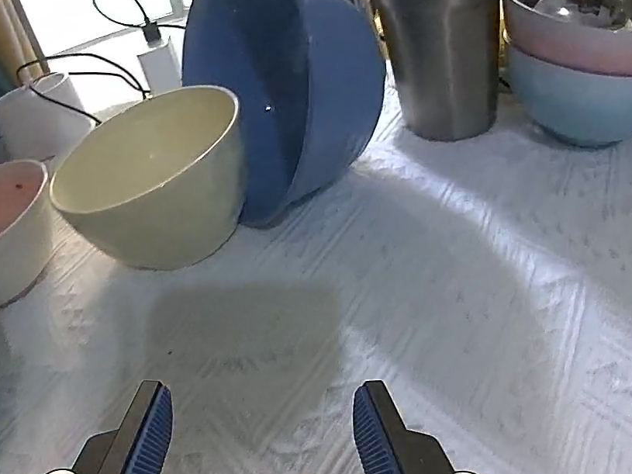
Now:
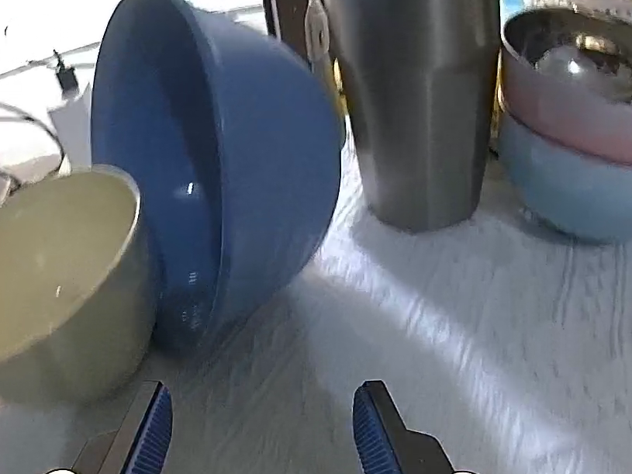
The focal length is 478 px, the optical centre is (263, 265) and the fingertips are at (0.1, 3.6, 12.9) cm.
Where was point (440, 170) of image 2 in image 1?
[461, 88]
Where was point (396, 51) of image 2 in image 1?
out of view
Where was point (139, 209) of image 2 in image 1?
[237, 111]
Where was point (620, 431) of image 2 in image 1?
[615, 270]
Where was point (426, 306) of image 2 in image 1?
[455, 187]
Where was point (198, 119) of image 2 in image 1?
[280, 45]
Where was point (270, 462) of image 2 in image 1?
[342, 290]
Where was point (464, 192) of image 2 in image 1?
[481, 105]
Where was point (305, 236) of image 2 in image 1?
[357, 136]
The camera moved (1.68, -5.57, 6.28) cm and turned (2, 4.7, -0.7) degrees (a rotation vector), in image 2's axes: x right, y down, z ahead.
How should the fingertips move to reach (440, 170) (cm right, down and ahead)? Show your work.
In image 1: (461, 88)
Lens distortion: too large to triangulate
Depth ~ 22.8 cm
Right of the camera ~ 9.0 cm
Down from the camera ~ -4.8 cm
From the fingertips = (right, down, depth) - fingertips = (9.0, -4.8, 22.8) - (0.1, 3.6, 12.9) = (8.9, -8.4, 9.9) cm
Would the fingertips close on that exact spot? no
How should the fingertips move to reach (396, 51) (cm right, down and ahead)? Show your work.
In image 1: out of view, so can't triangulate
Depth ~ 19.0 cm
Right of the camera ~ 5.9 cm
Down from the camera ~ -9.4 cm
From the fingertips = (right, down, depth) - fingertips = (5.9, -9.4, 19.0) - (0.1, 3.6, 12.9) = (5.8, -13.0, 6.1) cm
Would the fingertips close on that exact spot? no
